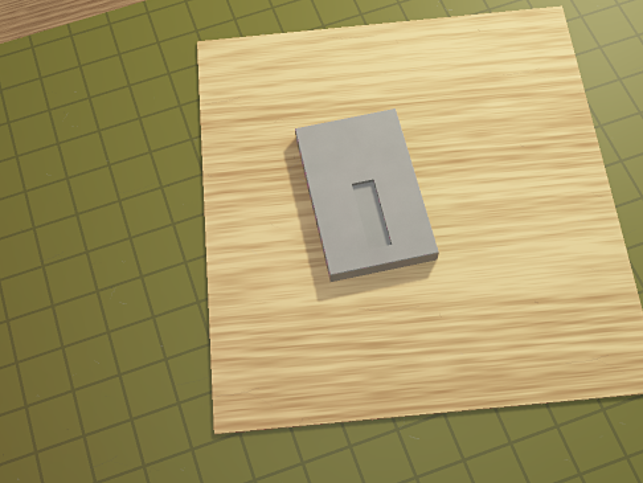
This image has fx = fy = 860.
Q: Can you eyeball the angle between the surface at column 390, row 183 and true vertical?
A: About 90°
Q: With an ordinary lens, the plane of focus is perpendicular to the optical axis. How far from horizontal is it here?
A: About 25°
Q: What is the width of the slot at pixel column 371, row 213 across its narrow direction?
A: About 0.7 in
